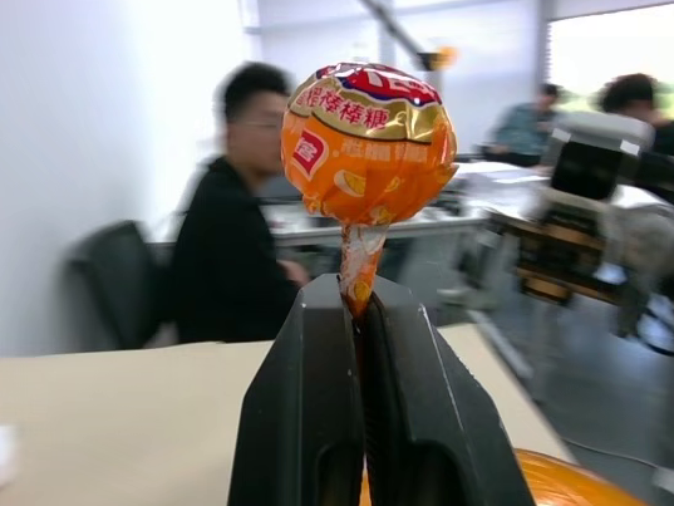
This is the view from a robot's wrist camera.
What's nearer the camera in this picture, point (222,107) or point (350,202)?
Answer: point (350,202)
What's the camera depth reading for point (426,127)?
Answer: 0.082 m
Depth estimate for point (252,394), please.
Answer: 0.066 m
